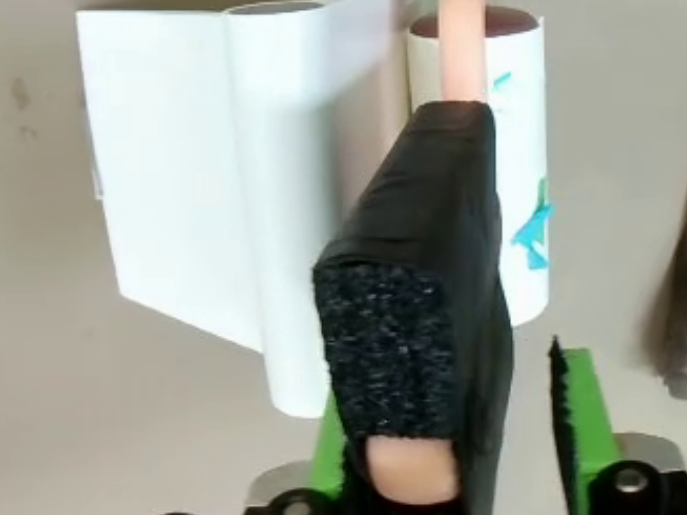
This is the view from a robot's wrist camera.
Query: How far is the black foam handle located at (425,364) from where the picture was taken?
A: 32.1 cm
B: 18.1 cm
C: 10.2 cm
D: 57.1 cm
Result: C
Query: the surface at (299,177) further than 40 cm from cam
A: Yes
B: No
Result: B
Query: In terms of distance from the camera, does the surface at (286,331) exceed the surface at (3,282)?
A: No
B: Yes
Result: A
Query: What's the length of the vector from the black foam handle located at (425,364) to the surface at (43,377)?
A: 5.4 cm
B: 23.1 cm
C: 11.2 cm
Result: B
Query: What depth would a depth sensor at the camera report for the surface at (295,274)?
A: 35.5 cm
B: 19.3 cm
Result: B
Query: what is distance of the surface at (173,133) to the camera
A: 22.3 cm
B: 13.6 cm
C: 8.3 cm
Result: A
